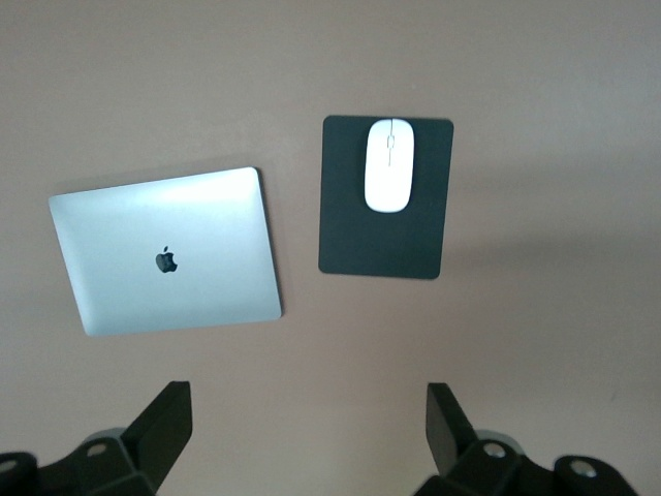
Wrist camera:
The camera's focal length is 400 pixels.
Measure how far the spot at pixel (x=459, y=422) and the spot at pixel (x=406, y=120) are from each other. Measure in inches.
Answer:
~17.5in.
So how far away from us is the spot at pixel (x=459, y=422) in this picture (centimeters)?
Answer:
~12.0cm.
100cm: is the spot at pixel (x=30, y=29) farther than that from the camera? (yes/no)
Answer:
No.
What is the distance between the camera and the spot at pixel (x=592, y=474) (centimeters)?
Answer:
~9.3cm.
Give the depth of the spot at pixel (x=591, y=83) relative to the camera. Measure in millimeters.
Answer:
~478mm.
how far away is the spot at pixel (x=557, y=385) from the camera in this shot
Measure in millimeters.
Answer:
~562mm.
